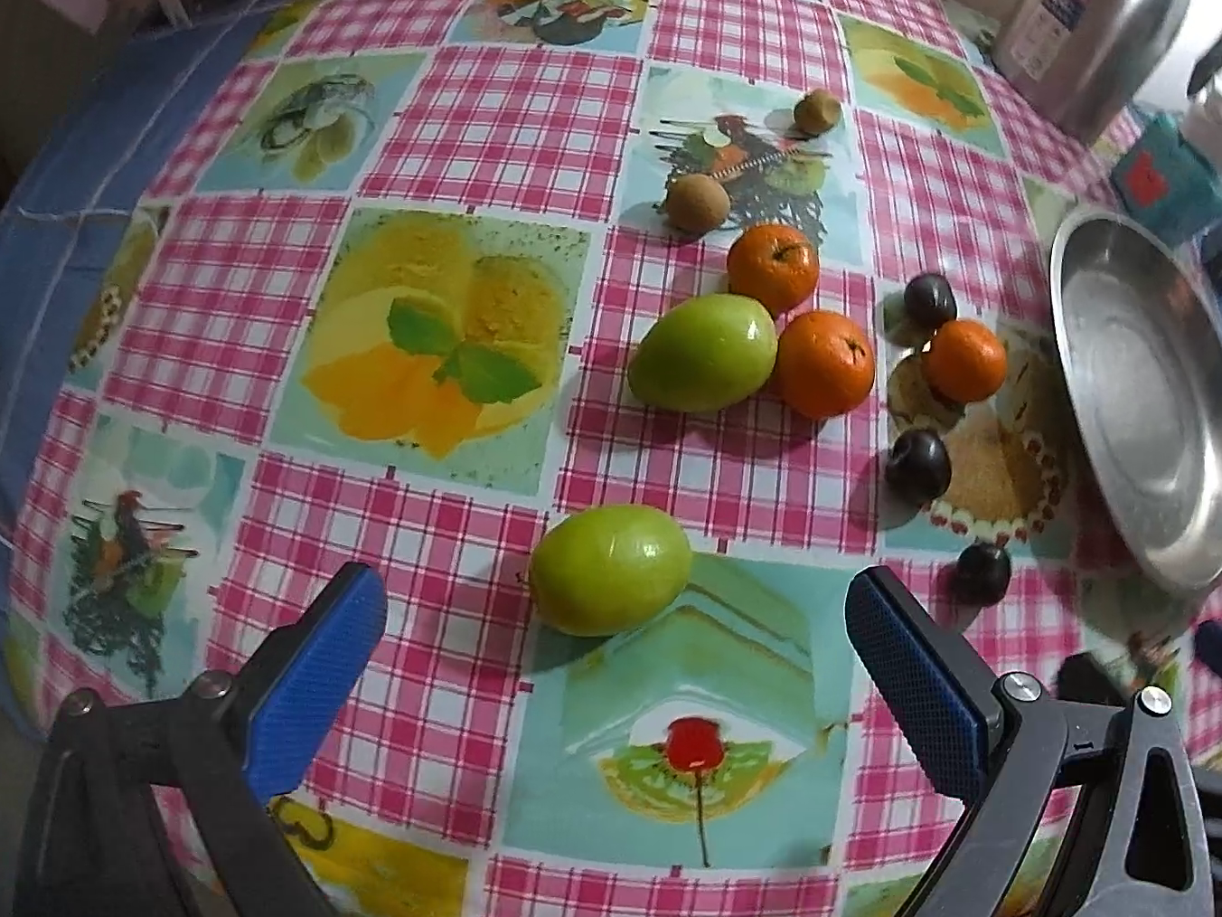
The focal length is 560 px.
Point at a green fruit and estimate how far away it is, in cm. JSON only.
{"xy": [609, 568], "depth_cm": 15.1}
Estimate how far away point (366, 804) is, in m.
0.14
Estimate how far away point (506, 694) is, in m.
0.16
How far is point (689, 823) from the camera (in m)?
0.15
